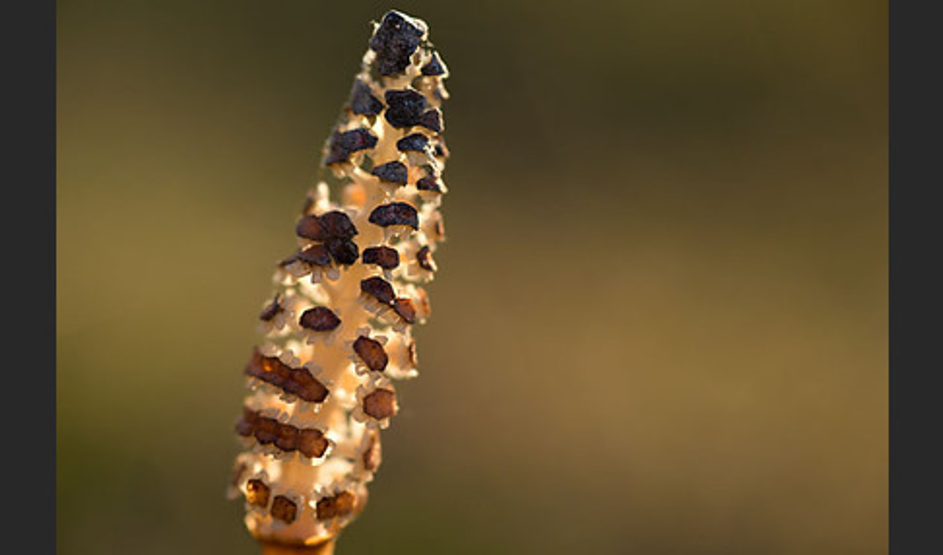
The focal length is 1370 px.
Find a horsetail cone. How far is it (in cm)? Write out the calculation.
Pixel: (348, 299)
Edge pixels: (282, 544), (418, 20)
Size in the image = √((418 − 282)² + (544 − 20)²) = 541 px
True size ≈ 2.9 cm
Depth = focal length × true size / size in the image = 1370 × 2.9 / 541 = 7.3 cm
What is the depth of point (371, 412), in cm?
7.3
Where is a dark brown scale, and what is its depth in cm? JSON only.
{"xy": [396, 43], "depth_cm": 7.3}
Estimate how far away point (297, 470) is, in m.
0.075
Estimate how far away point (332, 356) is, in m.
0.073
